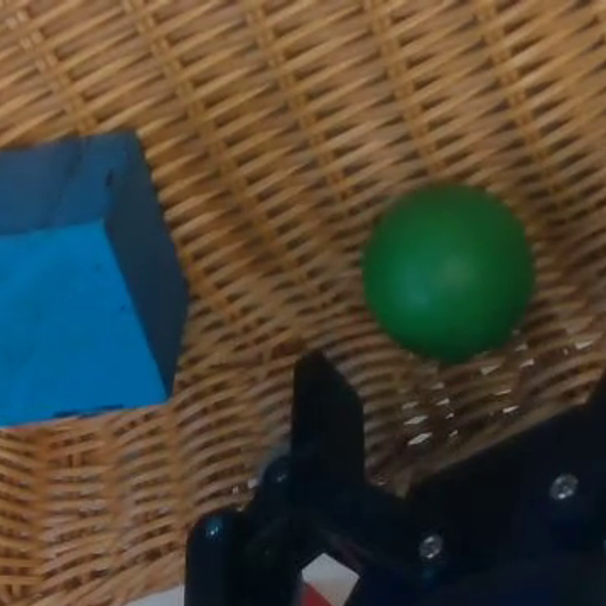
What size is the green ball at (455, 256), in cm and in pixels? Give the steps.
True size ~ 4.1 cm
Endpoints: (410, 348), (488, 192)
Apparent size = sqrt((488 - 410)**2 + (348 - 192)**2) = 174 px
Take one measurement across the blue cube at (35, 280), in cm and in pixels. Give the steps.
True size ~ 6.8 cm
Endpoints: (14, 149), (57, 416)
Apparent size = sqrt((57 - 14)**2 + (416 - 149)**2) = 270 px
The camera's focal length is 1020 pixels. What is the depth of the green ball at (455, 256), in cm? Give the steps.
Depth = focal length * true size / apparent size = 1020 * 4.1 / 174 = 24.0 cm
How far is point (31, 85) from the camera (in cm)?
25.1
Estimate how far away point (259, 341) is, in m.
0.30
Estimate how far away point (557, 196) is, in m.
0.27
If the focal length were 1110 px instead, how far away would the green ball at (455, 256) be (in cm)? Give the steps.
Depth = focal length * true size / apparent size = 1110 * 4.1 / 174 = 26.2 cm
